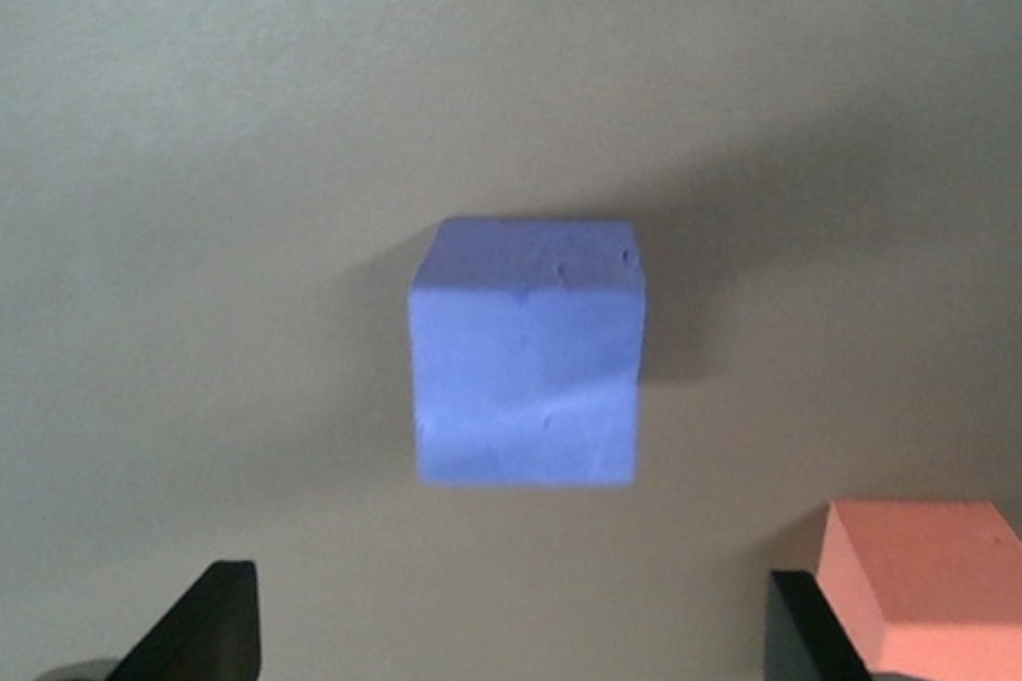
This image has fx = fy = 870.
Prompt: If a push sent the orange cube at (940, 599) sliding away from the blue block at (527, 309), which direction would it head from the camera's viewpoint, right or left?
Response: right

Prompt: Would pulling the blue block at (527, 309) toward the orange cube at (940, 599) mean dragging it to the right in the image?
Response: yes

